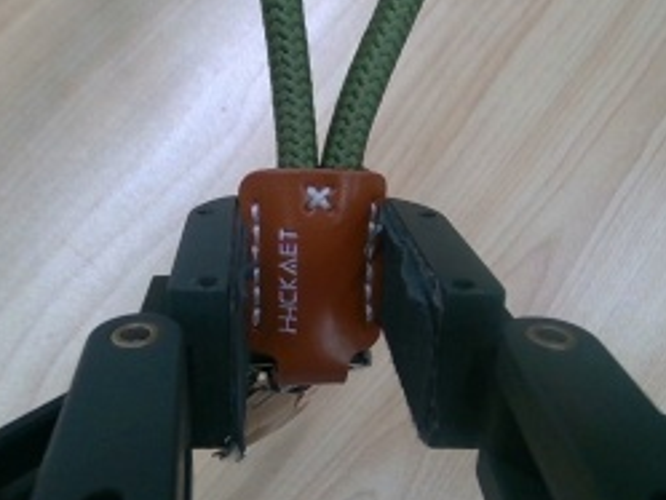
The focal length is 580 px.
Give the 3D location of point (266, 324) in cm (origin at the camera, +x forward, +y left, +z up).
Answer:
(10.5, 1.2, -1.4)

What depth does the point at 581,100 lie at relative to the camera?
248mm

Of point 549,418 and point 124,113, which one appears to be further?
point 124,113

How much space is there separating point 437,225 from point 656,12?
8.84 inches

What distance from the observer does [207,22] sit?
225 millimetres

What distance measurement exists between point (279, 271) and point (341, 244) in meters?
0.012

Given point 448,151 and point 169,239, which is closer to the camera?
point 169,239

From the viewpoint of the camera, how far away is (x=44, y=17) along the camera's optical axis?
0.213 metres

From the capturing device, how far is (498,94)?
0.794 feet

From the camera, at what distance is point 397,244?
0.097 metres

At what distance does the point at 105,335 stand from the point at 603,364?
0.062m

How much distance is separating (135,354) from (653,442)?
2.26 inches

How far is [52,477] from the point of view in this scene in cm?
5.1

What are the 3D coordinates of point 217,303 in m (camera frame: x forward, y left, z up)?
(0.078, 0.016, -0.007)

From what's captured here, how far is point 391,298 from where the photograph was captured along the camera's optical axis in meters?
0.101

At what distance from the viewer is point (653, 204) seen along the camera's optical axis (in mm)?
246

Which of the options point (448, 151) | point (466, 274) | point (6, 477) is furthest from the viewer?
point (448, 151)

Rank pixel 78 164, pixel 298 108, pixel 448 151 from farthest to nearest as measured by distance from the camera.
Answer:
pixel 448 151 > pixel 78 164 > pixel 298 108

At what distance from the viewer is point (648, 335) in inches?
9.28

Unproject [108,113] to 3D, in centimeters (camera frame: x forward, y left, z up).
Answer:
(21.1, 8.4, 5.1)

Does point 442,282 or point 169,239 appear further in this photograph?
point 169,239

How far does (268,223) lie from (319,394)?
0.120 meters

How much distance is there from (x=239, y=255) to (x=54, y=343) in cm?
13.2
